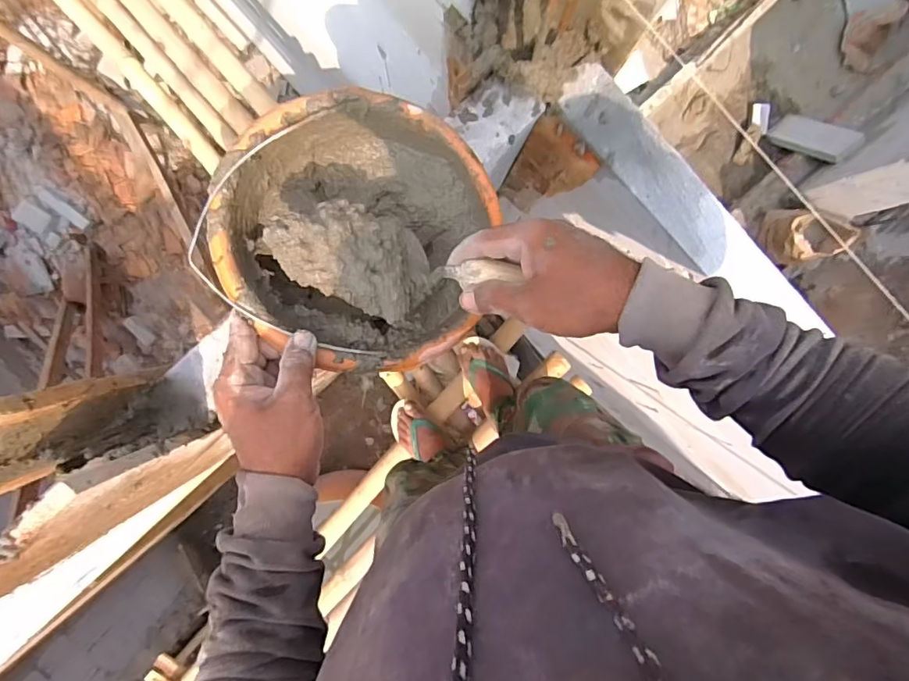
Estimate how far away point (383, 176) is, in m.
0.426
